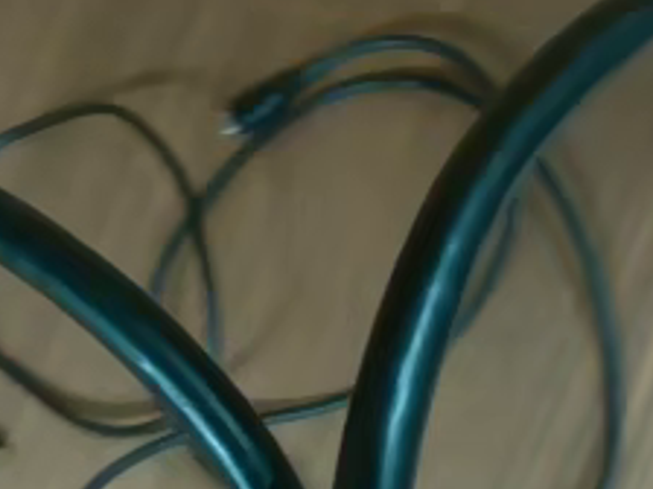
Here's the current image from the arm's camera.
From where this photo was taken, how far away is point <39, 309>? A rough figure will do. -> 18 inches
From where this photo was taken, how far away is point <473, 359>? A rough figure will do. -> 15 inches
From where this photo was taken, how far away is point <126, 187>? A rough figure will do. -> 18 inches
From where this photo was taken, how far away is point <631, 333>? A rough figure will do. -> 14 inches
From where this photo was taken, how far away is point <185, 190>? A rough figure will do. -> 17 inches
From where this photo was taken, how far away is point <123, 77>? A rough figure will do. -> 18 inches
